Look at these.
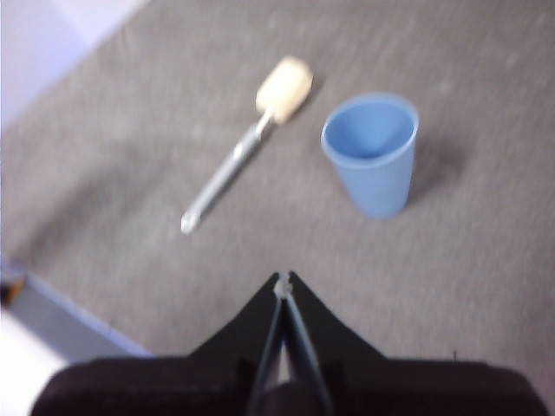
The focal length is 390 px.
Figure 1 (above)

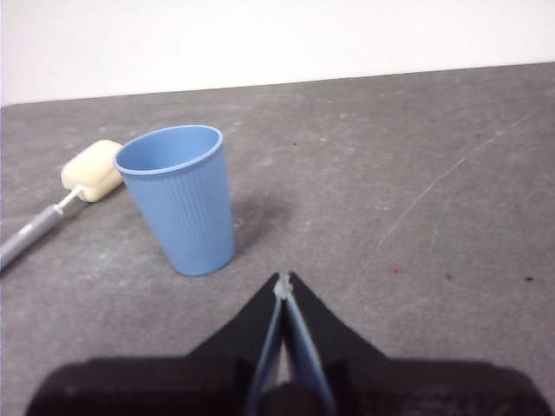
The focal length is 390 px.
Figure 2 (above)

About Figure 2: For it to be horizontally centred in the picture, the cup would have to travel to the right.
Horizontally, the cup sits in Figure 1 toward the right.
